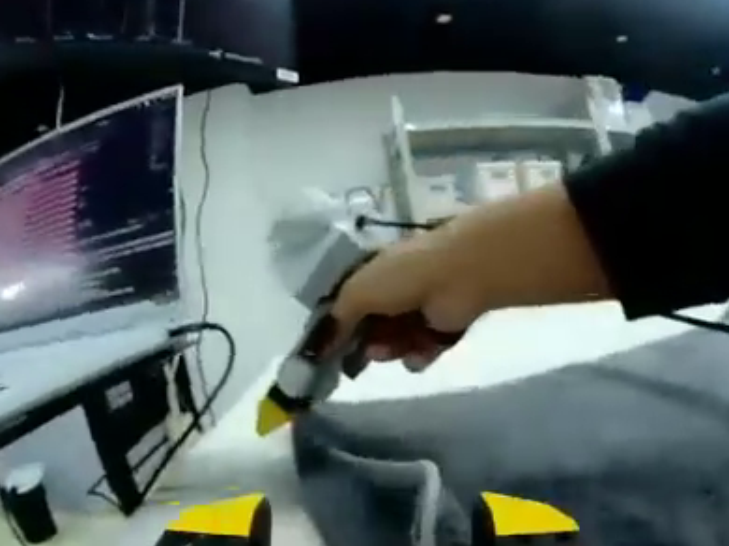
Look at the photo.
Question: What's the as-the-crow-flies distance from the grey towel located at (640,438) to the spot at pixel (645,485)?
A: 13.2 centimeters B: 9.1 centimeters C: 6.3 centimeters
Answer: C

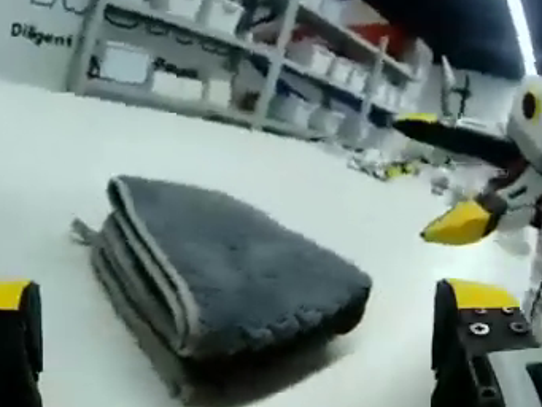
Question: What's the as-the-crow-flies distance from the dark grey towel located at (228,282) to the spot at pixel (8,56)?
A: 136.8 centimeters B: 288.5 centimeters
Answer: B

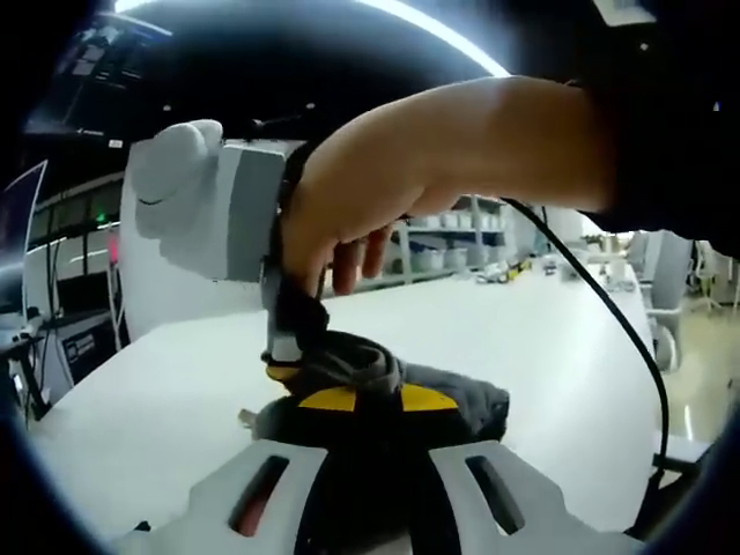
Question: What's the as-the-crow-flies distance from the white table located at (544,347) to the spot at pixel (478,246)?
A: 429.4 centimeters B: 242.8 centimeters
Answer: A

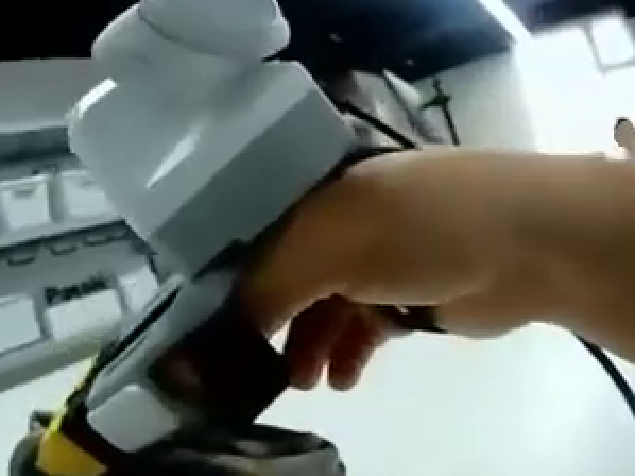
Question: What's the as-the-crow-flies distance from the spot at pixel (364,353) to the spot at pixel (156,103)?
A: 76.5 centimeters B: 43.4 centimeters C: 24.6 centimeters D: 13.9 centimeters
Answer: D

